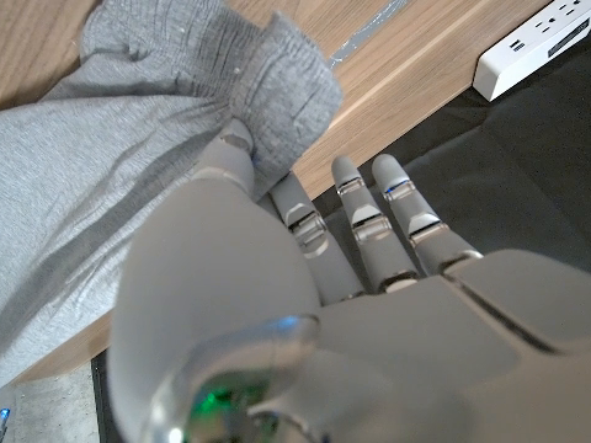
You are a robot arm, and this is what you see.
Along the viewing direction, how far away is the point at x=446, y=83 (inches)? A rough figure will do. 20 in.
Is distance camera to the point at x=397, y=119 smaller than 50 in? Yes.
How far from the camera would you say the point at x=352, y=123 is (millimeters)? 472 mm.
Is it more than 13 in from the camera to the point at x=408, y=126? Yes.
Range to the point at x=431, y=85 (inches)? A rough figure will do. 19 in.
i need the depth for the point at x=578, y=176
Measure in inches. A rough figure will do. 18 in.
